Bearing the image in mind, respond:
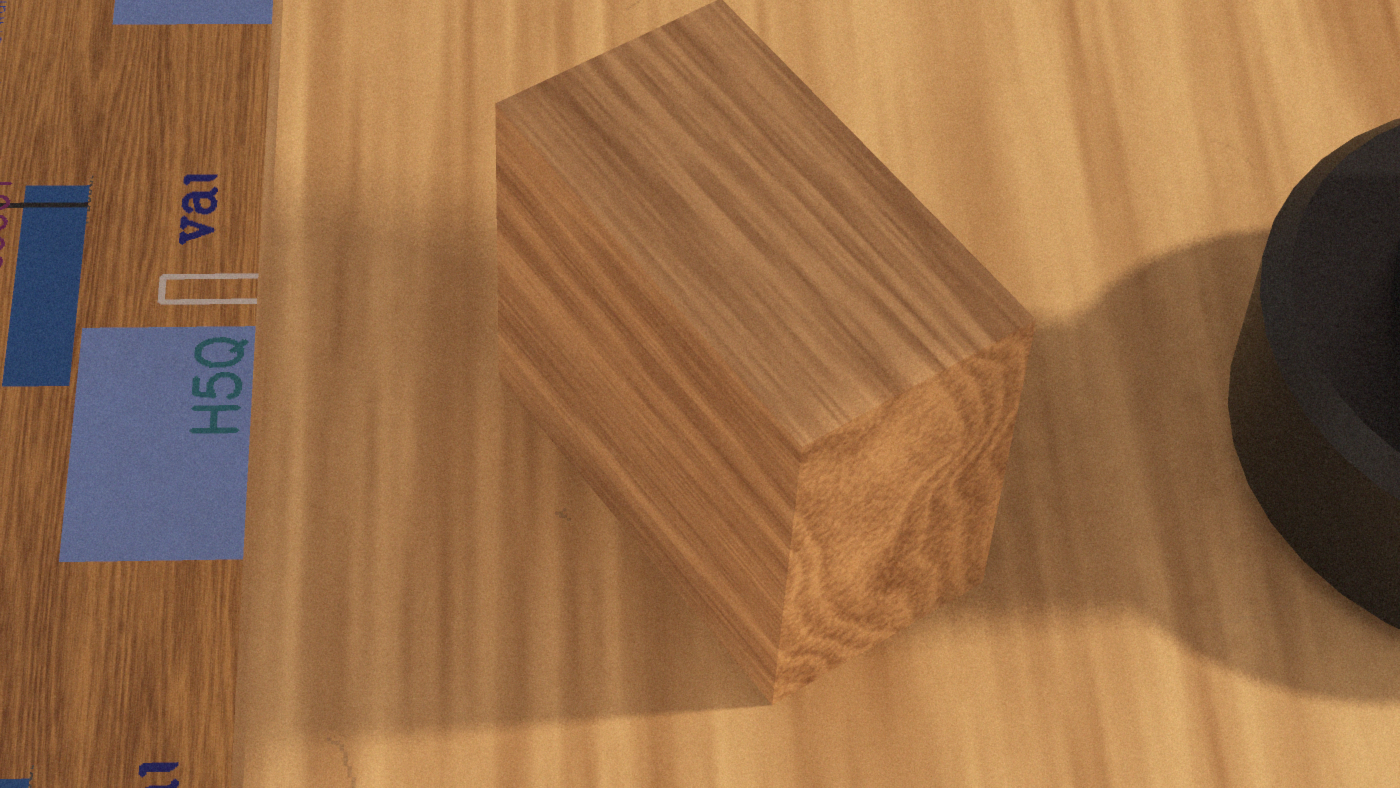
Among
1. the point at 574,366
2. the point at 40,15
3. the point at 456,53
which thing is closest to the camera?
the point at 574,366

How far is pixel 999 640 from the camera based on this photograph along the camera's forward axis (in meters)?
0.455

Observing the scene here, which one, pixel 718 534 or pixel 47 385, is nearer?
pixel 718 534

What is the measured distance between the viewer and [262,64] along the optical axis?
1.368 metres

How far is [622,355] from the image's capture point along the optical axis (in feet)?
1.428

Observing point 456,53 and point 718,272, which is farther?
point 456,53

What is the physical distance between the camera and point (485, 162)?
512 mm

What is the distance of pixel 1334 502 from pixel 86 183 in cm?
94.9

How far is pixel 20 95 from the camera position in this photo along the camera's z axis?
135.0 centimetres

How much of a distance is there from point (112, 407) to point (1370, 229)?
33.57 inches

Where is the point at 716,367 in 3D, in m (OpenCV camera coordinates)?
(0.002, -0.004, 0.409)

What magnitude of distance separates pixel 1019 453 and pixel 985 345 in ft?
0.234

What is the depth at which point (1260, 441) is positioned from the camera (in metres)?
0.463

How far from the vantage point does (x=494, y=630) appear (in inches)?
17.82

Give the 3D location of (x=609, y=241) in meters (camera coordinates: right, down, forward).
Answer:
(-0.013, -0.021, 0.421)

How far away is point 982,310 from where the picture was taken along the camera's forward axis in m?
0.413

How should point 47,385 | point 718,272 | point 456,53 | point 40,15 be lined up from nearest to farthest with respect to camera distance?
1. point 718,272
2. point 456,53
3. point 47,385
4. point 40,15

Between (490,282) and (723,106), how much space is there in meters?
0.074

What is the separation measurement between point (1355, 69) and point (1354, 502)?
0.118m

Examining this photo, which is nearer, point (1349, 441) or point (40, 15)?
point (1349, 441)

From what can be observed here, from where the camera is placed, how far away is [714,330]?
40.9 cm

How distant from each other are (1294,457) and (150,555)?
2.649 feet

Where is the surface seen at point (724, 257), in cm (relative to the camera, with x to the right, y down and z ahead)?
(0.3, -1.9, 41.7)
